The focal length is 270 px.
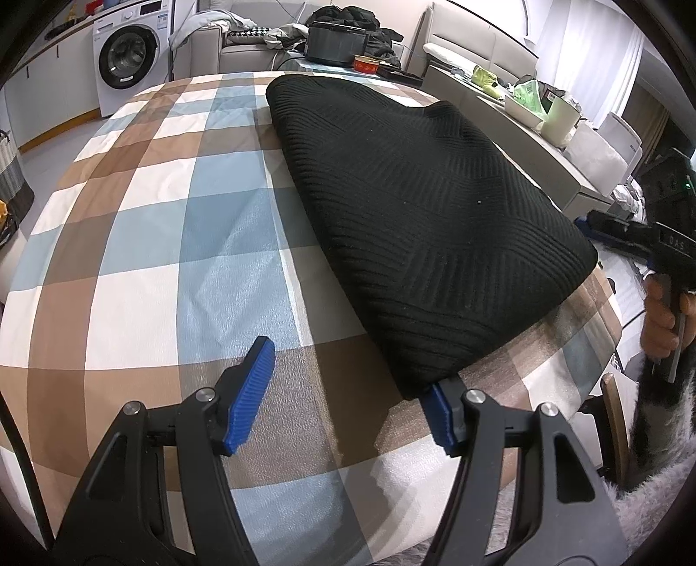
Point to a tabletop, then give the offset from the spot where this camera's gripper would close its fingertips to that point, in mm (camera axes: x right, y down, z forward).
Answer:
[144,244], offset (-148, -58, 32)

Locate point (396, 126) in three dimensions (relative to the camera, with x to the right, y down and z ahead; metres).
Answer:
(0.065, -0.174, 0.277)

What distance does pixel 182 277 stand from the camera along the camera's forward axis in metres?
0.155

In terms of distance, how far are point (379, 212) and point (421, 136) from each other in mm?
184

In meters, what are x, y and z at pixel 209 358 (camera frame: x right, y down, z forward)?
(-0.072, 0.046, 0.130)

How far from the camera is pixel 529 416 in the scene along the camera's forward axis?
0.065m

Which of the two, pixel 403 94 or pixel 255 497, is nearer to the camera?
pixel 255 497

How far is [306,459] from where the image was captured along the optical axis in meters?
0.110

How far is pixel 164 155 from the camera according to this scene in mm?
229

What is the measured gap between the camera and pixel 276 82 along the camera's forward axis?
0.287m

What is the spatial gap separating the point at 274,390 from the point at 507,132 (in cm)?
75.9

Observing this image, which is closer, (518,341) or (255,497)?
(255,497)

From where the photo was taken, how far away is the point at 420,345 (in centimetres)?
10.4

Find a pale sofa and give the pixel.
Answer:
[243,48]

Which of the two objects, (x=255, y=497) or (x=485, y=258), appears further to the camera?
(x=485, y=258)

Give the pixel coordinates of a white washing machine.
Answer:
(131, 62)

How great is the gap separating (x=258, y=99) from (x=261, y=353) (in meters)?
0.410

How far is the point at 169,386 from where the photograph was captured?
11.5 cm

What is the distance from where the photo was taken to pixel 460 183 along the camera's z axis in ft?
0.721

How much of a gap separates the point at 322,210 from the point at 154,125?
1.062 feet
